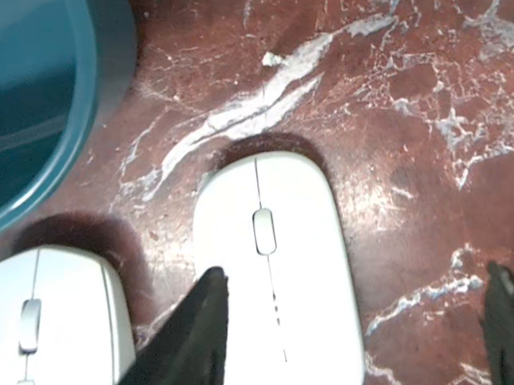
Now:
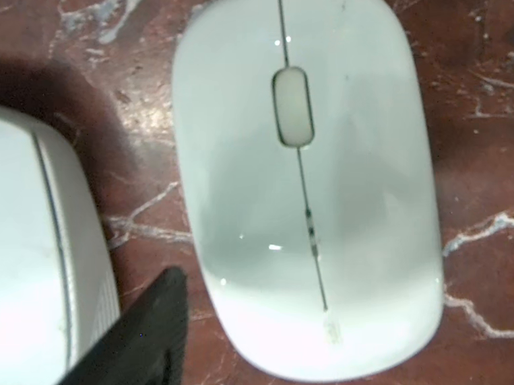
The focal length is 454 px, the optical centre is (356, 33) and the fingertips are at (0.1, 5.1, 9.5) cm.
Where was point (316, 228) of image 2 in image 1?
[279, 306]
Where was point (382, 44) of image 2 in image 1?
[316, 189]
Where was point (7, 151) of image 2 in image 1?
[86, 276]
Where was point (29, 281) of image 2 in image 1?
[92, 368]
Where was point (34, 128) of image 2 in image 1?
[100, 261]
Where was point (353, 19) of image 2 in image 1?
[298, 175]
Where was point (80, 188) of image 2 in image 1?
[122, 303]
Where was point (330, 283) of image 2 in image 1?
[290, 350]
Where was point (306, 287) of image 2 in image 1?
[275, 353]
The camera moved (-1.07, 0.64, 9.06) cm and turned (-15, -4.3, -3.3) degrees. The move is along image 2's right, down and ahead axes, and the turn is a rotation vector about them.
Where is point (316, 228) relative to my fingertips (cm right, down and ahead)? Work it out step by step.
Same point in image 1: (279, 306)
Lens distortion: small, but non-square pixels can throw off triangulation
Depth by eye ≈ 10.2 cm
Right of the camera ≈ -0.9 cm
Down from the camera ≈ 4.1 cm
Offset = (right, down, depth) − fingertips = (-0.9, 4.1, 10.2) − (0.1, 5.1, 9.5) = (-1.0, -1.0, 0.7) cm
Is that point where the fingertips would close? maybe
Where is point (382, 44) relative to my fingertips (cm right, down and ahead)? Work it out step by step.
Same point in image 1: (316, 189)
Lens distortion: small
Corrected for the turn = (316, 189) rotated by (15, 4.3, 3.3) degrees = (346, 63)
Shift in x = 346 − 382 = -36 px
Pixels from centre = 346 − 356 = -10 px
Depth = (focal length × move right − pixels from centre × move ahead) / shift = (454 × (-1.07) − (-10) × 9.06) / (-36) = (-485.78 − (-90.6)) / (-36) = -395.18 / (-36) = 11.0 cm
Right of the camera = (x − centre x) × depth / focal length = (382 − 356) × 11.0 / 454 = 0.6 cm
Down from the camera = (y − centre y) × depth / focal length = (44 − 33) × 11.0 / 454 = 0.3 cm
Offset = (right, down, depth) − fingertips = (0.6, 0.3, 11.0) − (0.1, 5.1, 9.5) = (0.5, -4.8, 1.5) cm
Is that point where the fingertips would close? no
